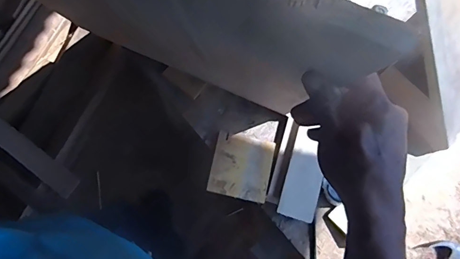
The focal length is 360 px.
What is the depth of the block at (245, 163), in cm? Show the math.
Endpoints: (249, 137), (234, 198)
Physical span ≈ 12.9 cm
Span in the image = sqrt((249 - 234)^2 + (198 - 137)^2) = 63 px
Depth = focal length * physical span / span in the image = 360 * 12.9 / 63 = 73.7 cm
